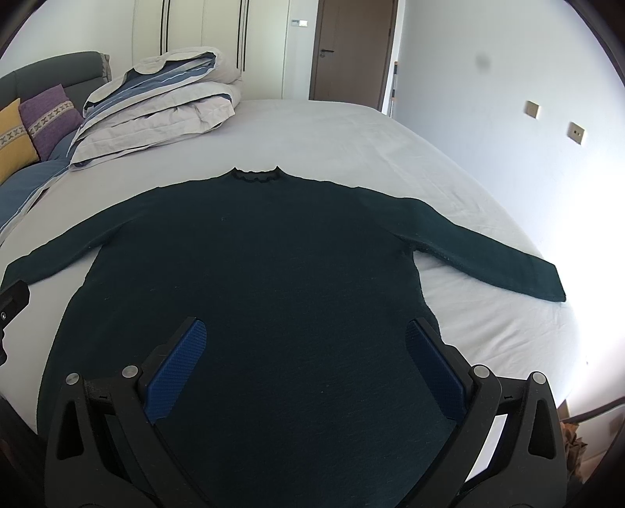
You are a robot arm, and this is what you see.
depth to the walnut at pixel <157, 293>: Walnut not found
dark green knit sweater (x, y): <265, 253>
